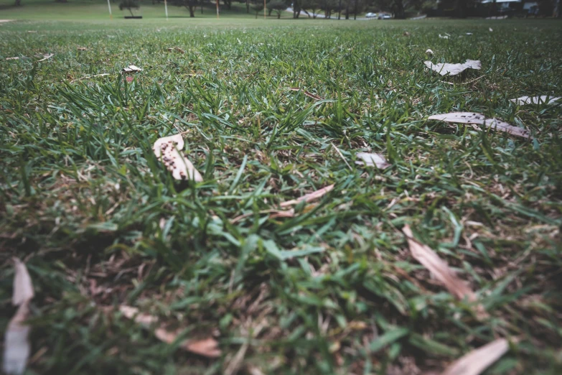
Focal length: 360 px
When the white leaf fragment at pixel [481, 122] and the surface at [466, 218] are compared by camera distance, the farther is the white leaf fragment at pixel [481, 122].
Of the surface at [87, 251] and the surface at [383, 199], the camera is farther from the surface at [383, 199].
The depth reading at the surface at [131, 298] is twenty-four centimetres.
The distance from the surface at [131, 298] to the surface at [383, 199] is twenty-one centimetres.
